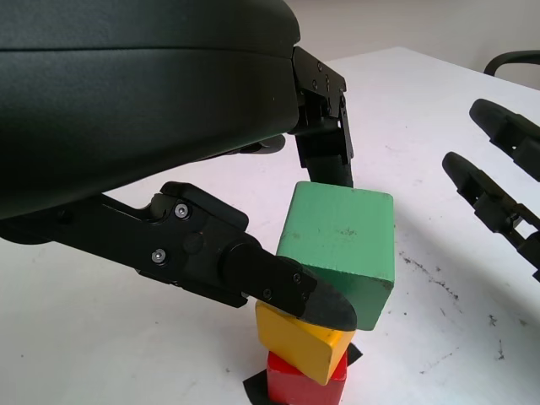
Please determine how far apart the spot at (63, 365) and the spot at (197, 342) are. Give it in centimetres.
8.9 centimetres
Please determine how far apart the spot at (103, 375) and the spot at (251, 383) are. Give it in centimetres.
9.9 centimetres
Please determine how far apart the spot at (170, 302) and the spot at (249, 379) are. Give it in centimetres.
8.3 centimetres
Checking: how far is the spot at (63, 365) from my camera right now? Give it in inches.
8.7 inches
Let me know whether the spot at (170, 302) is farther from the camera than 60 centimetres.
no
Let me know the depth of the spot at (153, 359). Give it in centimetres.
22.6 centimetres
